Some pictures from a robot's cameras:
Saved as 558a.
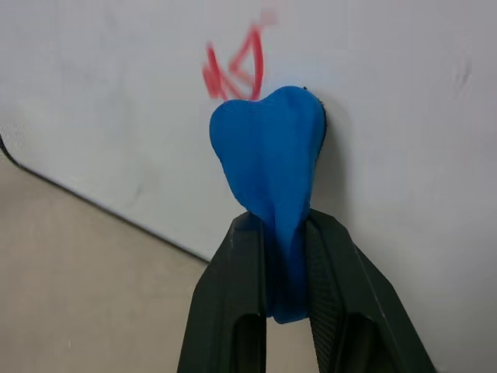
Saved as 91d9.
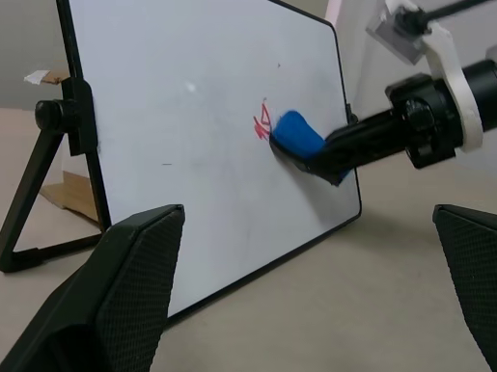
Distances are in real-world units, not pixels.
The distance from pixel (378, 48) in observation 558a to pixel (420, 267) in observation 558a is 3.1 inches.
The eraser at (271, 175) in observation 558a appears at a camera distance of 3.6 inches.
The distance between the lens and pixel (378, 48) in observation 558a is 3.2 inches.
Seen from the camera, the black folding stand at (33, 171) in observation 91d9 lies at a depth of 7.1 inches.
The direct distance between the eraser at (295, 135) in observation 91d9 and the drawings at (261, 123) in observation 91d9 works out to 1.0 inches.
